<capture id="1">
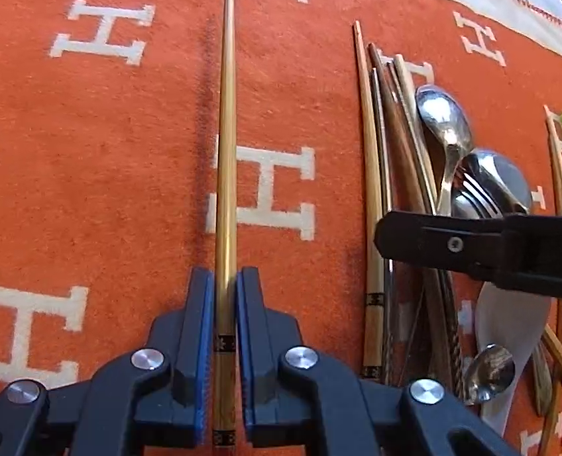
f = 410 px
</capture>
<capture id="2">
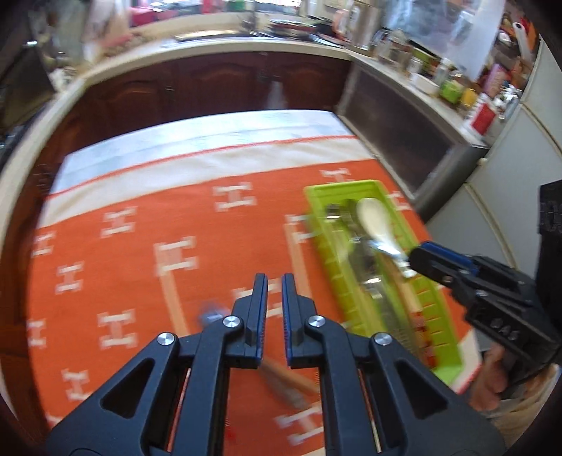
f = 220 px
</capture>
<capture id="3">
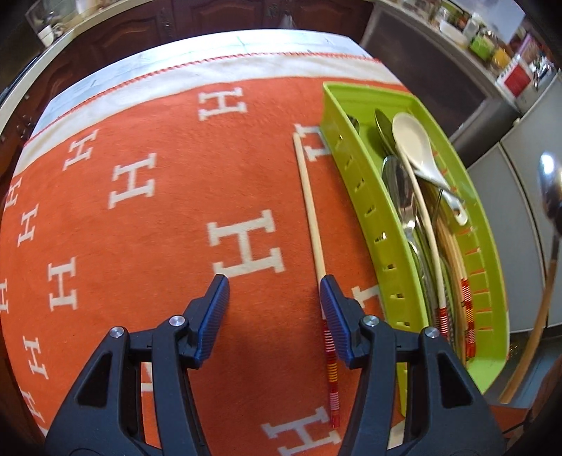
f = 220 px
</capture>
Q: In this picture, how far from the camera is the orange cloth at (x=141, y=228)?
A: It's roughly 13.9cm from the lens.
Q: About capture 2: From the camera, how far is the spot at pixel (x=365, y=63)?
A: It's roughly 64.9cm from the lens.
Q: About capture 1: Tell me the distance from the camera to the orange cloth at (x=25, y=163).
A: Around 14.2cm.
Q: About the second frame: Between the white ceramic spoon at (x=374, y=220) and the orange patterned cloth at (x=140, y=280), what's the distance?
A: Estimated: 31.2cm.
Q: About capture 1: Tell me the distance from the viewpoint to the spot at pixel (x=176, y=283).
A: Roughly 14.9cm.
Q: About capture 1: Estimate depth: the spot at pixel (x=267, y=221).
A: It's about 16.9cm away.
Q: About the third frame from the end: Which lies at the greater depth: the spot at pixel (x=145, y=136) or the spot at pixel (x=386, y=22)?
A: That's the spot at pixel (x=386, y=22).
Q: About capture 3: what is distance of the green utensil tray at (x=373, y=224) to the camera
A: Somewhere near 13.7cm.
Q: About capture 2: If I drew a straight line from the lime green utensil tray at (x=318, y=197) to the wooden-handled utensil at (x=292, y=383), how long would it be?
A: I get 22.2cm.
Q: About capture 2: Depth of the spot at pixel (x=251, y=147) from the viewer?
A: I'd estimate 36.1cm.
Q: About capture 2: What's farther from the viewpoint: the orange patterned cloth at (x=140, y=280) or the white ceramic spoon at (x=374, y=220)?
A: My answer is the white ceramic spoon.
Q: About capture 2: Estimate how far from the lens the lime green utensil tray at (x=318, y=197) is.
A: I'd estimate 27.3cm.
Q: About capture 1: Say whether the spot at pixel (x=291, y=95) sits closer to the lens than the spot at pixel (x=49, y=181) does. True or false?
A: False.
